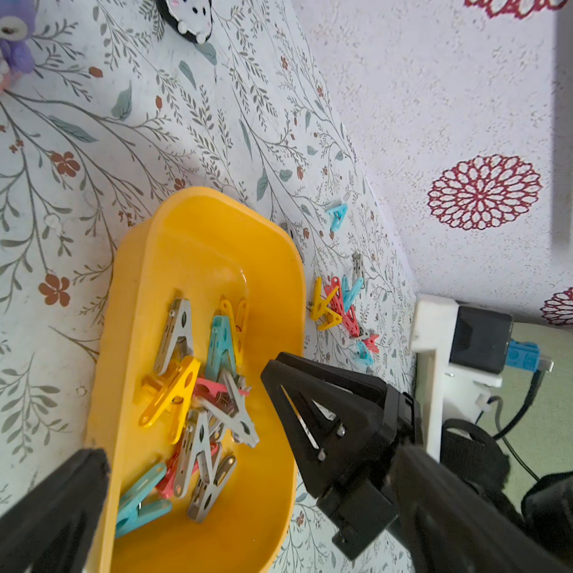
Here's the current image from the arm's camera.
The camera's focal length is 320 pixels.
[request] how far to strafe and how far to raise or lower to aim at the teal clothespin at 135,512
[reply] The alignment correction needed for the teal clothespin at 135,512 in the end effector's frame is 8.2 centimetres to the left and 13.9 centimetres down.
